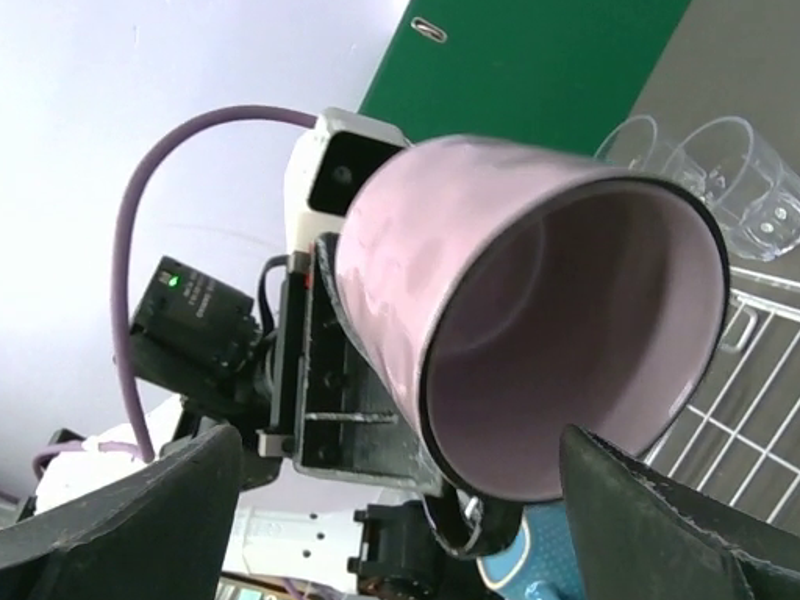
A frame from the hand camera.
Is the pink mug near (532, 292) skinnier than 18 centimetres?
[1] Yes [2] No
1
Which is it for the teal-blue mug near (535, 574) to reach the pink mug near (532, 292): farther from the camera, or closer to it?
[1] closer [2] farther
1
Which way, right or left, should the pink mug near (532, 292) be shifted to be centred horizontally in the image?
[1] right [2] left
2
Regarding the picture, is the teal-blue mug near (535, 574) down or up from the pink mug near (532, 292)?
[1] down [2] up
1
